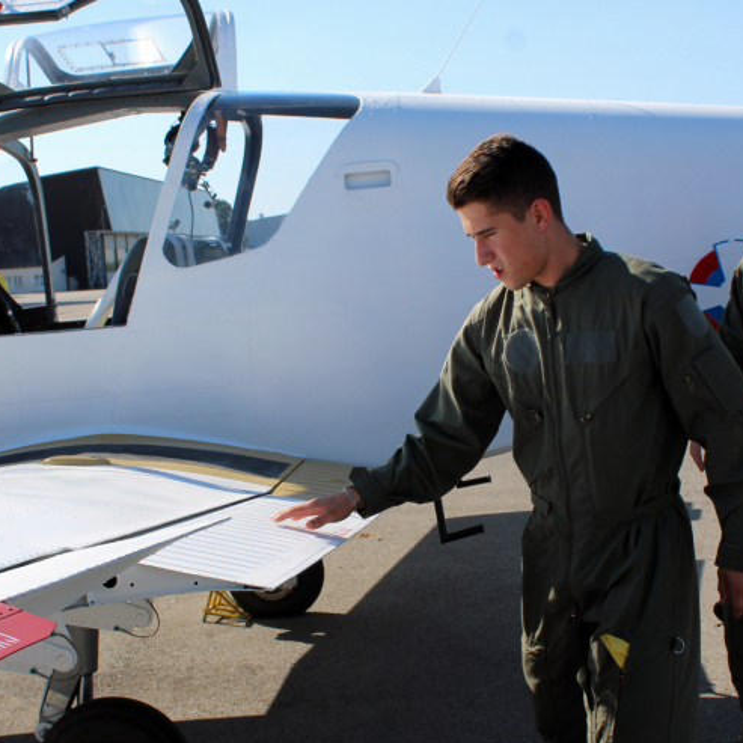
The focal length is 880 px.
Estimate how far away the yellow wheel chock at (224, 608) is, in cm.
433.2
